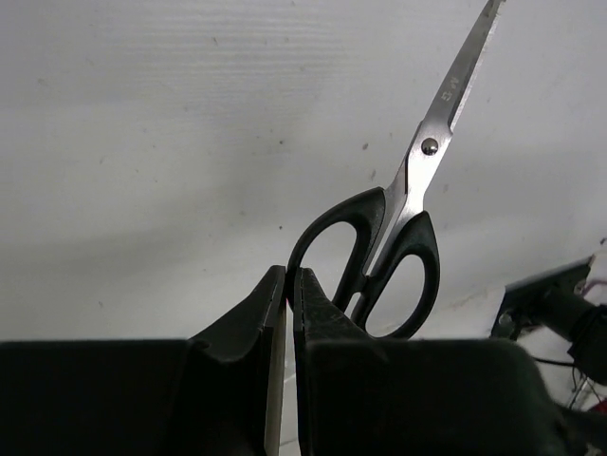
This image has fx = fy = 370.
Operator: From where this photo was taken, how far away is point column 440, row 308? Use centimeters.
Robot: The depth is 44.0 cm.
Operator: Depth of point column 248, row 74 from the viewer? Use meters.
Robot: Approximately 0.224 m.
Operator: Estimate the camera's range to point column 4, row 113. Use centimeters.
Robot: I'd say 18.0 cm.
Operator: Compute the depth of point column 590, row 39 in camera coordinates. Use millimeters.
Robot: The camera is 345 mm from point column 590, row 39.
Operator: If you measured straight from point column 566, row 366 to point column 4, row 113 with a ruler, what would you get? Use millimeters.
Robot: That's roughly 915 mm.
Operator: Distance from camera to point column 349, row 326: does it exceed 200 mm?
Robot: no
